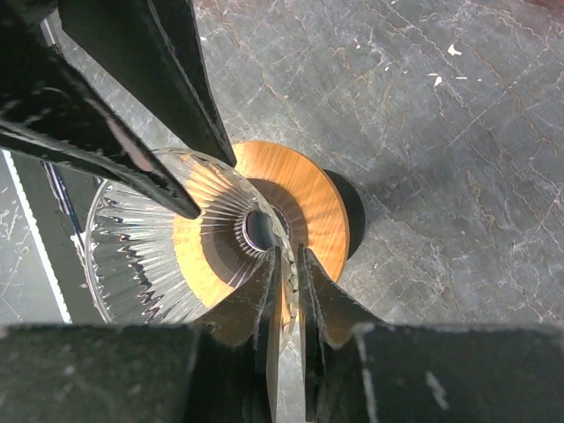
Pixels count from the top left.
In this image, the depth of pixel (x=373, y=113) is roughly 31.8 centimeters.
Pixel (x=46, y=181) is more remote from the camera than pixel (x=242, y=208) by 24.7 centimeters.
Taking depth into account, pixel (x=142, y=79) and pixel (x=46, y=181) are 39.7 centimeters apart.
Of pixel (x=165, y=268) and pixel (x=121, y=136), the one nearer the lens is pixel (x=121, y=136).
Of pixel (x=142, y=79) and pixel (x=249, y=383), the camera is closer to pixel (x=249, y=383).
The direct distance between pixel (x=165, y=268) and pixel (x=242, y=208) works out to 5.0 centimeters.
